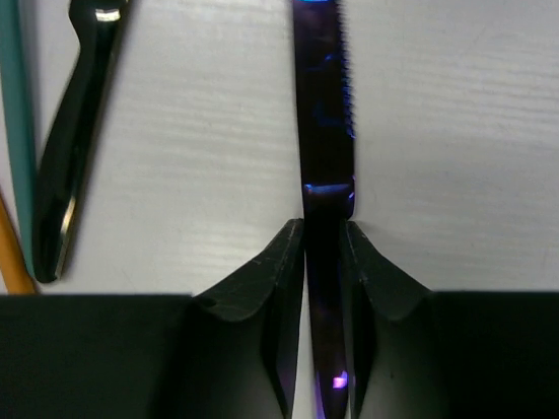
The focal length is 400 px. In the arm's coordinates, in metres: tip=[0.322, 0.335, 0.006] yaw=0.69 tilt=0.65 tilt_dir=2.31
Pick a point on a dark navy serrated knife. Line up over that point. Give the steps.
Dark navy serrated knife: at (326, 130)
Spot straight below the gripper: (321, 229)
Gap right in the image ≈ 0.002 m
Gap up in the image ≈ 0.037 m
Image right, in the arm's axes = (cos(yaw), sin(yaw)) = (cos(0.69), sin(0.69)) = (0.771, 0.637)
Image up, in the arm's axes = (-sin(yaw), cos(yaw)) = (-0.637, 0.771)
Move = gap right × image right + gap up × image up = 0.002 × (0.771, 0.637) + 0.037 × (-0.637, 0.771) = (-0.022, 0.030) m
Target = tip + move = (0.322, 0.335) + (-0.022, 0.030) = (0.300, 0.365) m
Length of the move = √((-0.022)² + 0.030²) = 0.037 m
Already lined up (within 0.02 m)? 0.037 ≥ 0.02, so no
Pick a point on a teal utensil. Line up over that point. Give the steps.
Teal utensil: at (18, 119)
Spot straight below the gripper: (321, 229)
Gap right in the image ≈ -0.109 m
Gap up in the image ≈ 0.044 m
Image right, in the arm's axes = (cos(yaw), sin(yaw)) = (cos(0.69), sin(0.69)) = (0.771, 0.637)
Image up, in the arm's axes = (-sin(yaw), cos(yaw)) = (-0.637, 0.771)
Move = gap right × image right + gap up × image up = -0.109 × (0.771, 0.637) + 0.044 × (-0.637, 0.771) = (-0.112, -0.036) m
Target = tip + move = (0.322, 0.335) + (-0.112, -0.036) = (0.210, 0.299) m
Length of the move = √((-0.112)² + (-0.036)²) = 0.118 m
Already lined up (within 0.02 m)? 0.118 ≥ 0.02, so no
